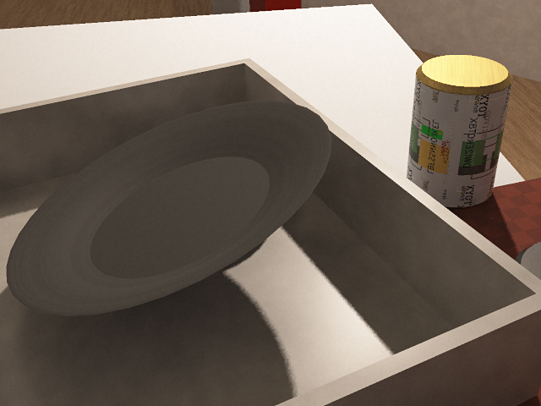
Question: In the actual world, the can at (457, 128) is how far from the surface at (84, 155)?
Options: 72.4 cm | 33.5 cm
Answer: 33.5 cm

Question: In the actual world, the surface at (98, 311) is how far from the plate at (168, 208)?
Options: 12.2 cm | 25.5 cm
Answer: 12.2 cm

Question: In the actual world, the surface at (41, 101) is how far from the surface at (39, 112)?
Answer: 1.0 cm

Question: In the actual world, the surface at (83, 174) is how far from the surface at (234, 188)?
Options: 23.4 cm | 14.0 cm
Answer: 14.0 cm

Question: Guess how far the plate at (168, 208) is from the lens.
Options: 44.8 cm | 27.3 cm
Answer: 44.8 cm

Question: does the camera sit more than 100 cm from the can at (457, 128)
Options: Yes | No
Answer: No

